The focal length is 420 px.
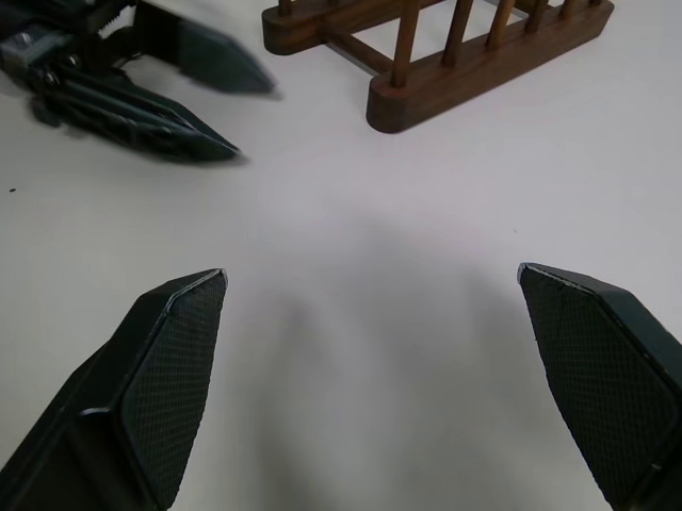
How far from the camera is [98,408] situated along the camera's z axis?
0.180 ft

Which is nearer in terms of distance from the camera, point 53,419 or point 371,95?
point 53,419

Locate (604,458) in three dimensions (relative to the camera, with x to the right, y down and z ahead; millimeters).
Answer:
(45, 34, 70)

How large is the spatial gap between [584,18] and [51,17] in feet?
0.998

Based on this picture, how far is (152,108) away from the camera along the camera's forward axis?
0.182 metres

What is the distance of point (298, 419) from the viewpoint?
0.427 ft

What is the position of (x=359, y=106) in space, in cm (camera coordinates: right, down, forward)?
(1.3, -8.2, 23.3)

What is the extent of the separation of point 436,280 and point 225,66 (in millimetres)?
154

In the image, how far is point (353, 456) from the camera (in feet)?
0.413

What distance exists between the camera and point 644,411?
6.1 centimetres

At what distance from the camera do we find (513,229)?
6.98 inches

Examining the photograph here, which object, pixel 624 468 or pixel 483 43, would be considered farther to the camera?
pixel 483 43

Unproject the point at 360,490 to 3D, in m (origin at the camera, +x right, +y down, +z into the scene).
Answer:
(0.007, 0.068, 0.120)

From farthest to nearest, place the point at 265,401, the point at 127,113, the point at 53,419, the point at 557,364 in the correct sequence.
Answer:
the point at 127,113
the point at 265,401
the point at 557,364
the point at 53,419

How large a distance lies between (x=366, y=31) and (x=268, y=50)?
74mm

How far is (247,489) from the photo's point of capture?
0.117 m

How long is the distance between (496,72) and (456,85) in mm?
35

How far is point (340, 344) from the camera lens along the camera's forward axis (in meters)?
0.146

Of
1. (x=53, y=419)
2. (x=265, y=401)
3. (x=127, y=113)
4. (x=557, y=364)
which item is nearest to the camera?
(x=53, y=419)

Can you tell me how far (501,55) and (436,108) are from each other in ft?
0.177

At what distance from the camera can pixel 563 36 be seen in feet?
0.877

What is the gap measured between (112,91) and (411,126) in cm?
14.3

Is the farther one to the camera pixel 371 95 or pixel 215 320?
pixel 371 95
